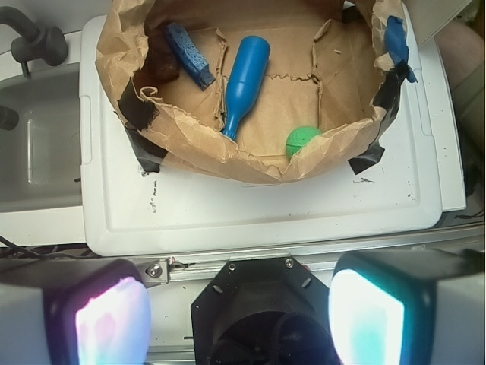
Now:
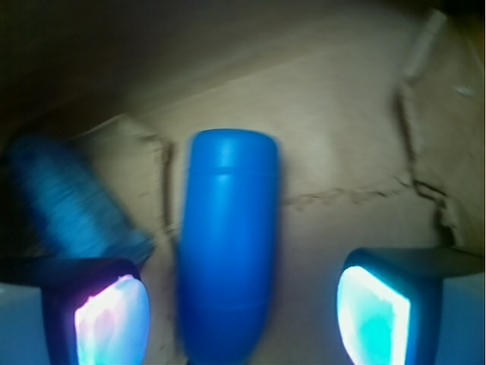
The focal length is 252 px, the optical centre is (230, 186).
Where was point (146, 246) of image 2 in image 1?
[212, 77]
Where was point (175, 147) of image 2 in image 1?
[228, 48]
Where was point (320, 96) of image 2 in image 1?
[287, 43]
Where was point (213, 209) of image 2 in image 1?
[248, 57]
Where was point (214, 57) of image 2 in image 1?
[252, 18]
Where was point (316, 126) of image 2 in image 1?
[283, 52]
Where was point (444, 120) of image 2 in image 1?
[327, 59]
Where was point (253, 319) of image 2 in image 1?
[252, 93]
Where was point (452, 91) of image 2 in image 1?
[333, 51]
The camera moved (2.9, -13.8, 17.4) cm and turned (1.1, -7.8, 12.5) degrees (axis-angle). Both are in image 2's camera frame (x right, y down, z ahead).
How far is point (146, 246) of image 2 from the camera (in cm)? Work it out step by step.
Same point in image 1: (212, 77)
Lens distortion: small
With the camera's turn undone = (212, 77) rotated by (-1.1, 7.8, -12.5) degrees = (224, 86)
Shift in y = 86 − 246 = -160 px
Pixels from centre = 86 − 186 = -100 px
Depth = (focal length × move down − pixels from centre × move ahead) / shift = (252 × (-13.8) − (-100) × 17.4) / (-160) = (-3477.6 − (-1740)) / (-160) = -1737.6 / (-160) = 10.9 cm
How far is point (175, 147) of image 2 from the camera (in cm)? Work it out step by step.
Same point in image 1: (228, 48)
Lens distortion: small
With the camera's turn undone = (228, 48) rotated by (-1.1, 7.8, -12.5) degrees = (233, 54)
Shift in y = 54 − 147 = -93 px
Pixels from centre = 54 − 186 = -132 px
Depth = (focal length × move down − pixels from centre × move ahead) / shift = (252 × (-13.8) − (-132) × 17.4) / (-93) = (-3477.6 − (-2296.8)) / (-93) = -1180.8 / (-93) = 12.7 cm
